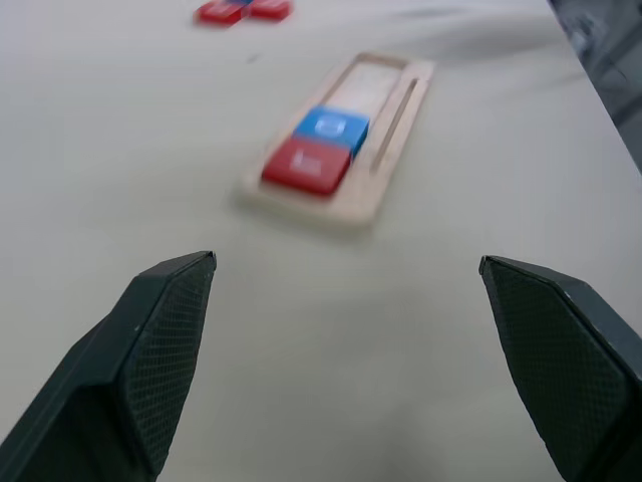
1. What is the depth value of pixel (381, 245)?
Approx. 6.4 in
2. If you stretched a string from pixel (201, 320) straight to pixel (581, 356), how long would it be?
Approx. 3.0 in
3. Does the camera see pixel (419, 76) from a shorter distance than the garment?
I can't see the garment here.
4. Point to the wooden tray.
(387, 159)
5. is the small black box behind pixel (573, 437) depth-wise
I can't answer that: there isn't a small black box in the photo.
